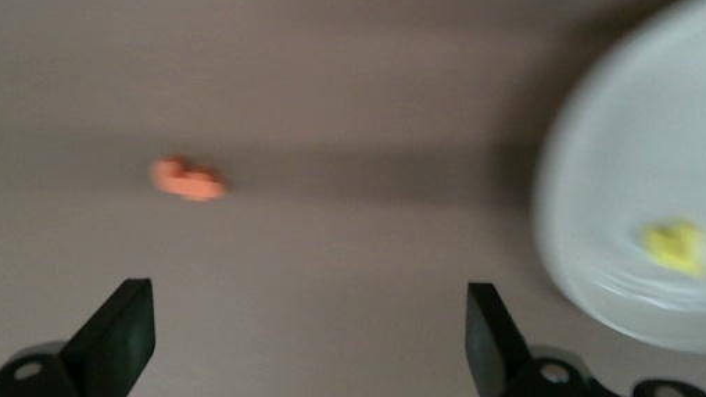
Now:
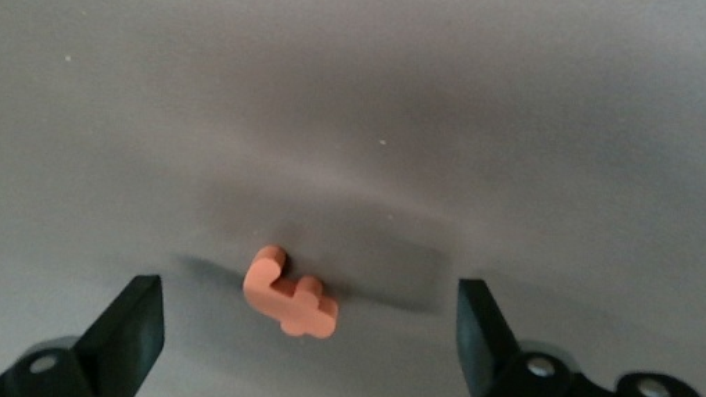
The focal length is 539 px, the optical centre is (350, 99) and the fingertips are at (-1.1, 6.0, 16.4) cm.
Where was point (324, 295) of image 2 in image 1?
[216, 174]
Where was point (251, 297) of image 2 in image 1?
[158, 185]
